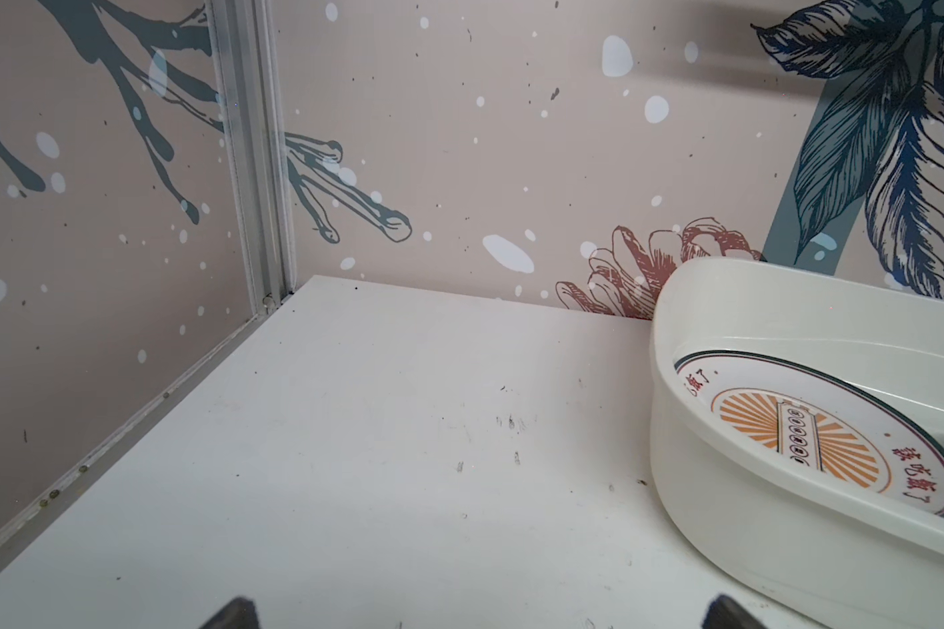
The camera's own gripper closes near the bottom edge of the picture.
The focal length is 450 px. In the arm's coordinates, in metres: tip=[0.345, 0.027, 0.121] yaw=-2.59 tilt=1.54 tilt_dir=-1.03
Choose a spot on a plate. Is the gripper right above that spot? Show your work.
Plate: pixel (807, 416)
Going straight down, the gripper lands: below the image
Error right in the image ≈ 0.269 m
Error up in the image ≈ 0.223 m
Image right, in the arm's axes = (cos(yaw), sin(yaw)) = (cos(-2.59), sin(-2.59)) = (-0.852, -0.524)
Image up, in the arm's axes = (-sin(yaw), cos(yaw)) = (0.524, -0.852)
Move = error right × image right + error up × image up = 0.269 × (-0.852, -0.524) + 0.223 × (0.524, -0.852) = (-0.112, -0.331) m
New position = tip + move = (0.345, 0.027) + (-0.112, -0.331) = (0.233, -0.304) m
Distance to move = √((-0.112)² + (-0.331)²) = 0.349 m
Lined up (within 0.02 m)? 0.349 ≥ 0.02, so no
